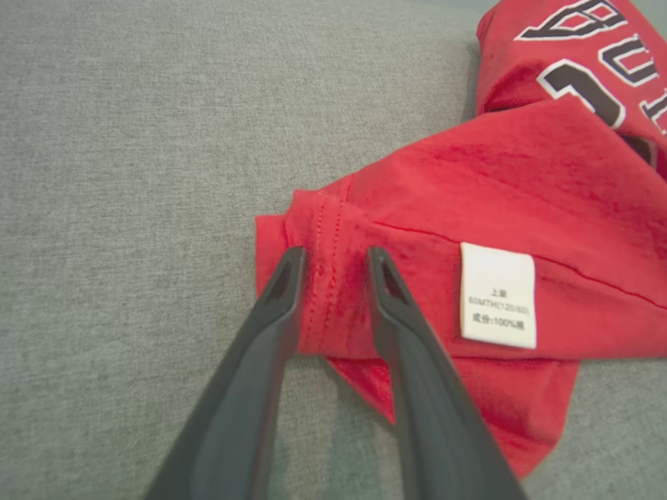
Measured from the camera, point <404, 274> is 11.2 cm away.
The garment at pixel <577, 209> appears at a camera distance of 13.9 cm.
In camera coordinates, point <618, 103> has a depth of 14.4 cm.
